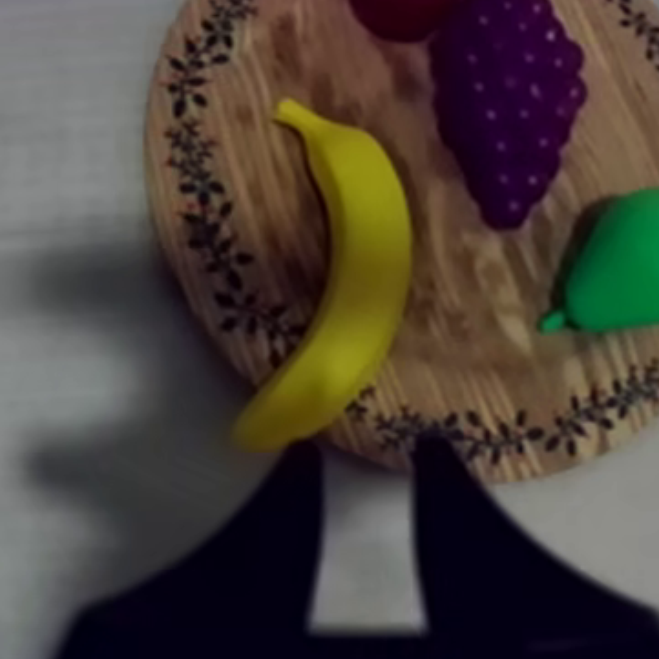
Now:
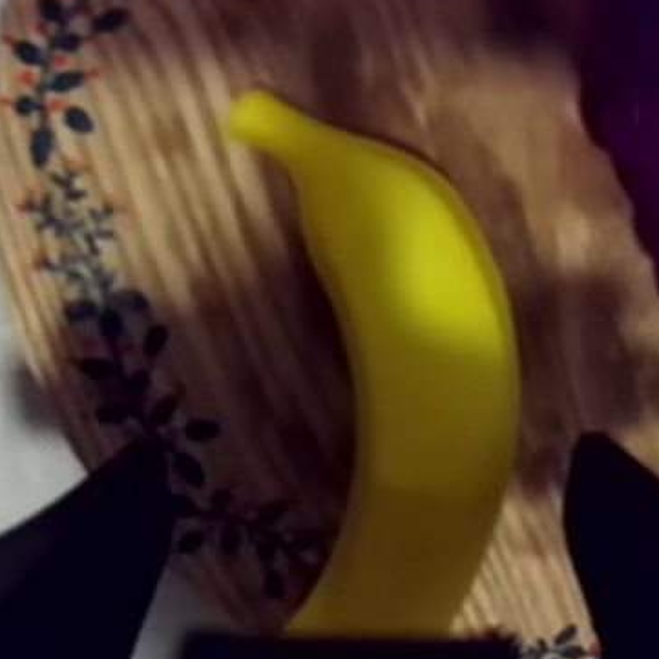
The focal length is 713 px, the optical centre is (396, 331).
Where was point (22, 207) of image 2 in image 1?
[165, 134]
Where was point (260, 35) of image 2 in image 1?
[290, 80]
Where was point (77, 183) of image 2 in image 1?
[196, 128]
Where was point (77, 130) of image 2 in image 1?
[198, 104]
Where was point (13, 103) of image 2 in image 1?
[167, 85]
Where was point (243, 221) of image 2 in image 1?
[274, 160]
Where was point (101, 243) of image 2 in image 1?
[204, 158]
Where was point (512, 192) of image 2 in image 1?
[404, 164]
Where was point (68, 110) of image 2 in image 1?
[195, 95]
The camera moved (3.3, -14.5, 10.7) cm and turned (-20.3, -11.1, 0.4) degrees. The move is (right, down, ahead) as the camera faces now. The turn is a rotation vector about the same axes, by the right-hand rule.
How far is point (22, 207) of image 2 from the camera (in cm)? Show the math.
In image 1: (165, 134)
Lens distortion: too large to triangulate
Depth by eye ≈ 13.3 cm
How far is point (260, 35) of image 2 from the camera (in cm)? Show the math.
In image 1: (290, 80)
Lens distortion: too large to triangulate
Depth by eye ≈ 13.6 cm
